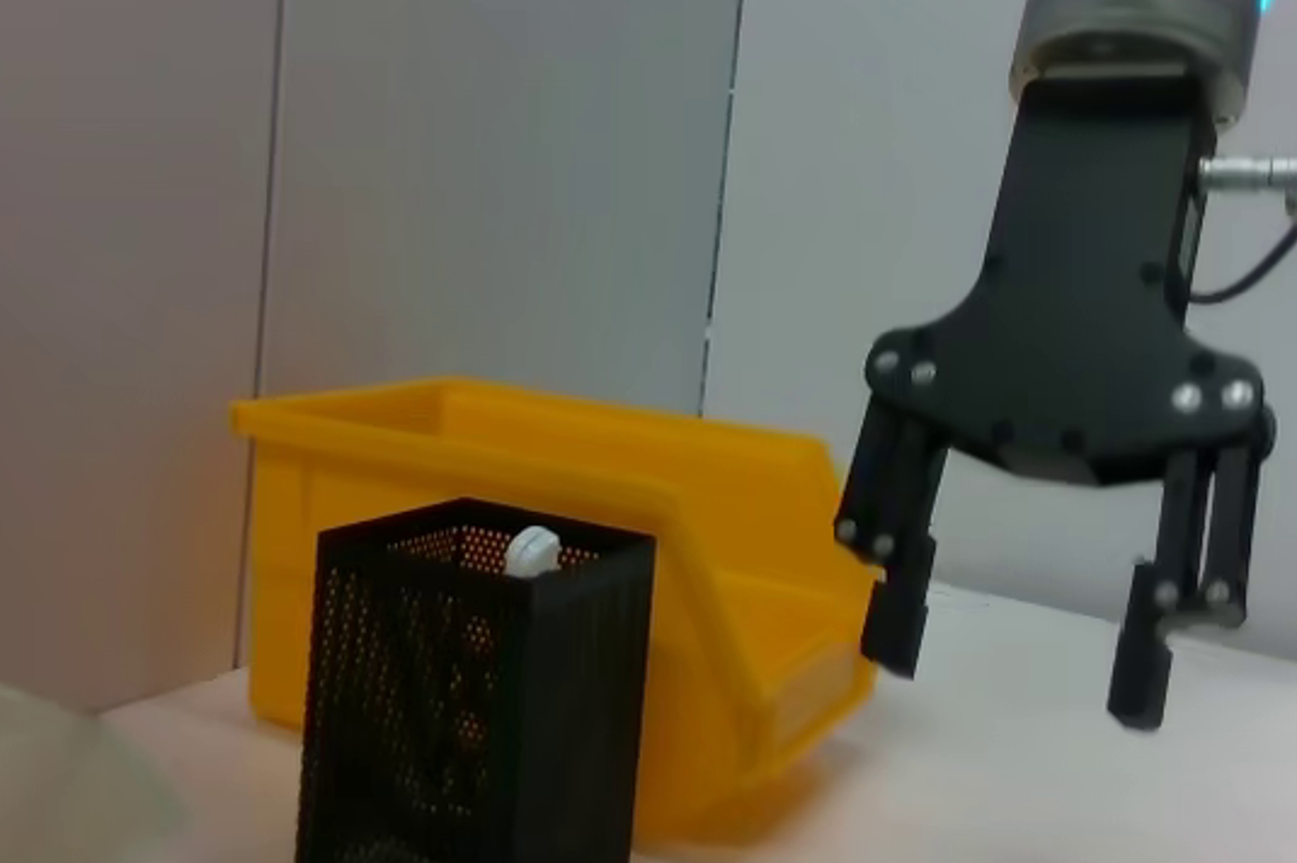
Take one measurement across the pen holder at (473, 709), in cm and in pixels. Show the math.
Actual size ~ 9.8 cm
Edge pixels: (305, 700), (641, 725)
Size in pixels = sqrt((641 - 305)**2 + (725 - 700)**2) = 337 px
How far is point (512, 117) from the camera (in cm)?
73.9
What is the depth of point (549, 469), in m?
0.479
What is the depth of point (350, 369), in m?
0.654
